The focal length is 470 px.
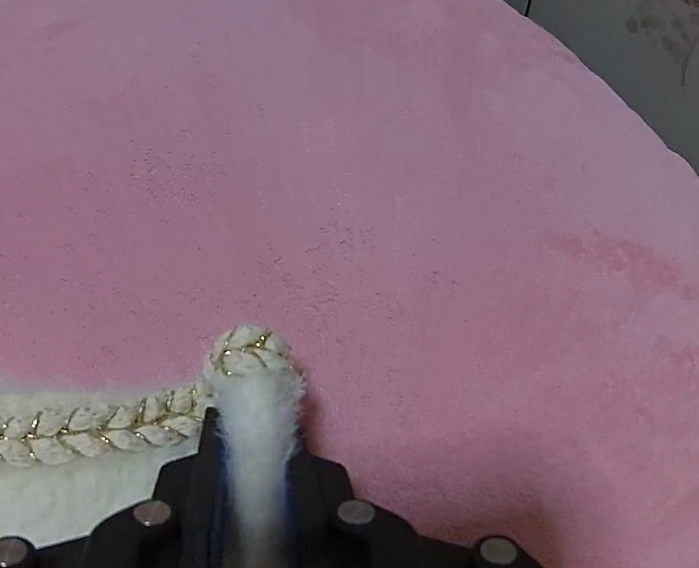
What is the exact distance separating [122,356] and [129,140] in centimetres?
11.6

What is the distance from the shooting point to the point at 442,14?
332 millimetres

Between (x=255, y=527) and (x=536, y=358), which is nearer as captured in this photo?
(x=255, y=527)

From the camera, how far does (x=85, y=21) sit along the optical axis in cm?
29.2

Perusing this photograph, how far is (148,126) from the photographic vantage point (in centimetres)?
20.2

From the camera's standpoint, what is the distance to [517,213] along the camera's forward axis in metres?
0.19

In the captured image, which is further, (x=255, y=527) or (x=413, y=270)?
(x=413, y=270)

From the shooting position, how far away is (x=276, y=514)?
87 millimetres

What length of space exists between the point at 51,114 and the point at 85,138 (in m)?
0.04

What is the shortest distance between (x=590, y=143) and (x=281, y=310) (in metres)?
0.21

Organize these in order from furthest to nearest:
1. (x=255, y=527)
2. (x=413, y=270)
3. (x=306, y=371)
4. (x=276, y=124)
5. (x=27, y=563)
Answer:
(x=276, y=124)
(x=413, y=270)
(x=306, y=371)
(x=255, y=527)
(x=27, y=563)

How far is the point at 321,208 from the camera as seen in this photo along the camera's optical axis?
0.17 m

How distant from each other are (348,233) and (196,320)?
0.06 m

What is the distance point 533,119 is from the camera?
0.24 meters

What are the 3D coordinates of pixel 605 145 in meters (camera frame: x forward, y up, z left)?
(0.240, 0.080, -0.156)

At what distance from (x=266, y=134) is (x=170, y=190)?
5.4 cm

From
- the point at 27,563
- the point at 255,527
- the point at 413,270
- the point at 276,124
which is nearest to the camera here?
the point at 27,563

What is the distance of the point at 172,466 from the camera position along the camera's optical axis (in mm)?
84

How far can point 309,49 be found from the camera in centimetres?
26.2

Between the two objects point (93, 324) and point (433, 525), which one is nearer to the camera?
point (433, 525)

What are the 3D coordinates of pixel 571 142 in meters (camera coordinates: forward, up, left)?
(0.233, 0.077, -0.127)

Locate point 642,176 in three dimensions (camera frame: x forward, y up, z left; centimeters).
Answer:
(22.8, 6.1, -17.3)

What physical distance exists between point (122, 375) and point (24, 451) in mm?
39
